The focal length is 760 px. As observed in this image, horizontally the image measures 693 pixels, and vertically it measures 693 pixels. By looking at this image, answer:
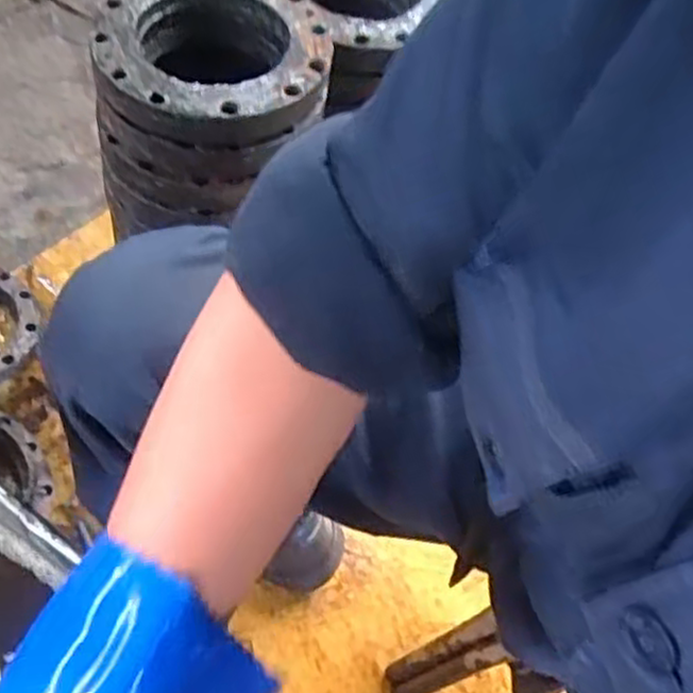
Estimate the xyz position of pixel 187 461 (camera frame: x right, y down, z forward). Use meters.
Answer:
(-0.058, 0.041, 0.277)

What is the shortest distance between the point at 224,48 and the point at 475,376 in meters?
0.531

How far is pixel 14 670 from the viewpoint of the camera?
285mm

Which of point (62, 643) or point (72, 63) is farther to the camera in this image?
point (72, 63)

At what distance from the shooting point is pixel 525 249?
228 millimetres

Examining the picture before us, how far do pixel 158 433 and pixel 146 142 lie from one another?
1.236ft

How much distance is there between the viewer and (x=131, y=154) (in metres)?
0.617

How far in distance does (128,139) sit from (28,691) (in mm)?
447

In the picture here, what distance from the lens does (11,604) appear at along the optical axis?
0.446 m

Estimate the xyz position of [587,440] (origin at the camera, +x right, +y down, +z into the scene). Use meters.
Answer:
(0.067, 0.026, 0.227)

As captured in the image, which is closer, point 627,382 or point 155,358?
point 627,382

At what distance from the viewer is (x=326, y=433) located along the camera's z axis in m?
0.300

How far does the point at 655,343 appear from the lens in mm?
209

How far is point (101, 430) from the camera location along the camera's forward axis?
0.396m

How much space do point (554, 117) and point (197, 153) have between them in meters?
0.439

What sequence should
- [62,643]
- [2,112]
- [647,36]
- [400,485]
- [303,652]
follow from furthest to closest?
[2,112] > [303,652] > [400,485] > [62,643] > [647,36]

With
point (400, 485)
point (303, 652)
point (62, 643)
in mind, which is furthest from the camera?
point (303, 652)

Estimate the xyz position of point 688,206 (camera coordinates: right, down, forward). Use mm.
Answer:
(84, -35, 195)

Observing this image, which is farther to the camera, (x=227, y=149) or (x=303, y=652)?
(x=303, y=652)

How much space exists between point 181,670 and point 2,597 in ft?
0.722

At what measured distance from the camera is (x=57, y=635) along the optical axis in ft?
0.941

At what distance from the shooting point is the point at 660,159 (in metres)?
0.195

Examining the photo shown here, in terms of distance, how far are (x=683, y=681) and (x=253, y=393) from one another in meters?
0.161
